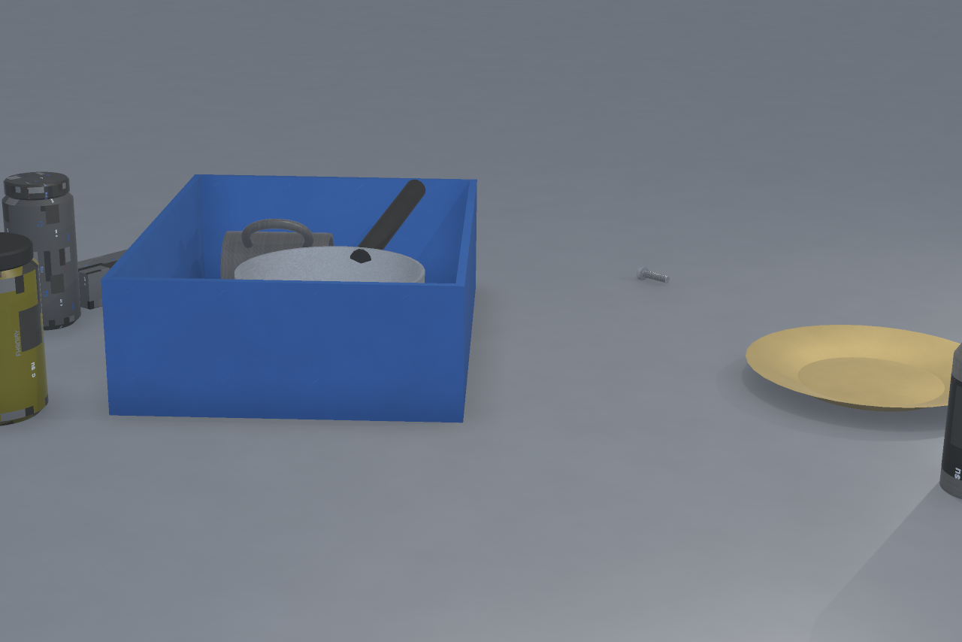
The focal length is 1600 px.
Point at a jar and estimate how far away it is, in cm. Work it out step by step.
Position in the image: (52, 237)
Endpoints: (35, 172), (46, 329)
Size in pixels = √((46 - 35)² + (329 - 172)²) = 157 px
Actual size ≈ 15.3 cm
Distance from the camera = focal length · actual size / size in pixels = 1600 · 15.3 / 157 = 155.9 cm
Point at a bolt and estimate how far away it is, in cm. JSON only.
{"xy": [645, 274], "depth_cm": 175.6}
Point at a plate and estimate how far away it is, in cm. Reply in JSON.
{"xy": [858, 365], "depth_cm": 148.7}
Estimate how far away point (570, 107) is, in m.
2.79
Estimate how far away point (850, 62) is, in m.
3.34
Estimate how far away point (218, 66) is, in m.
3.18
